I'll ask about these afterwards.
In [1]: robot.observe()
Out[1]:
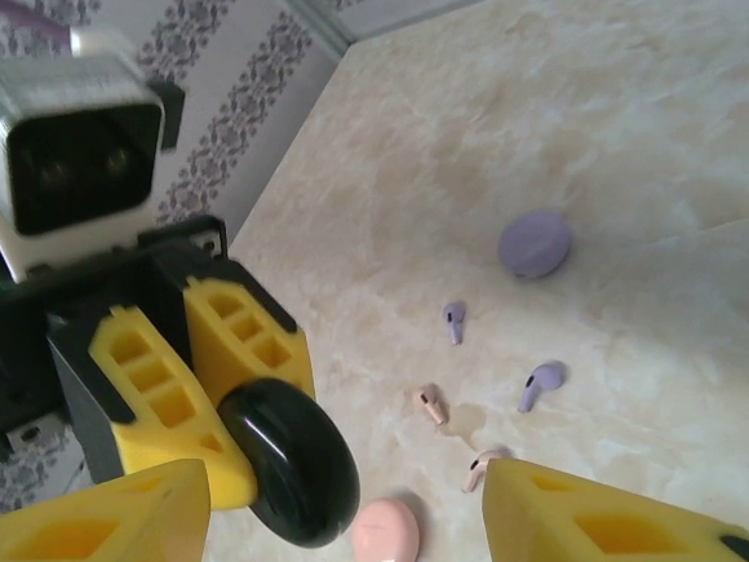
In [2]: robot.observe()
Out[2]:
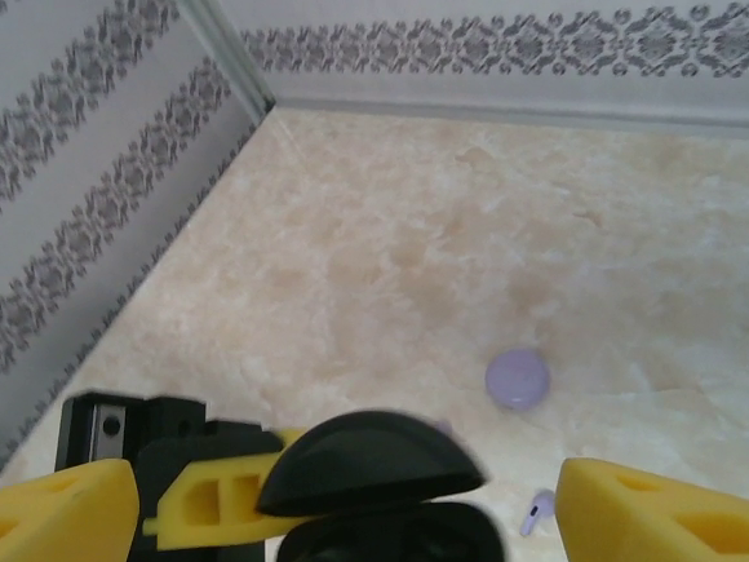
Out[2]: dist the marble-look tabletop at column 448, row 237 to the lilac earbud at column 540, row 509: 27.6 cm.
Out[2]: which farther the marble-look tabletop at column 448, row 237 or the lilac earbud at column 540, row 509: The marble-look tabletop.
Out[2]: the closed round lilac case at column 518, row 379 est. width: 5.0 cm.
